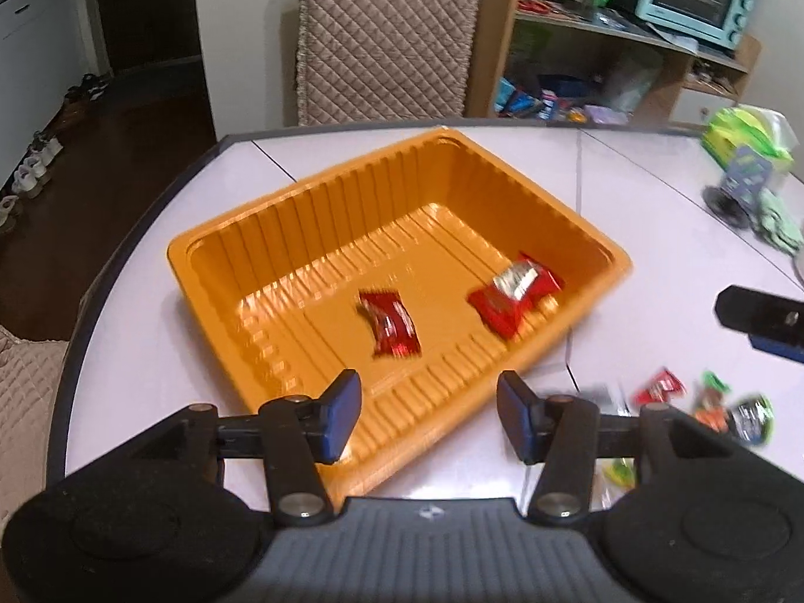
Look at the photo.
If you measured both the dark red snack packet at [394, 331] and the orange plastic tray at [427, 217], which would turn out narrower? Format: JSON -> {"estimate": "dark red snack packet"}
Which way does the orange plastic tray at [427, 217] have to go in the picture to reach the dark red snack packet? Up or down? Format: JSON -> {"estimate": "down"}
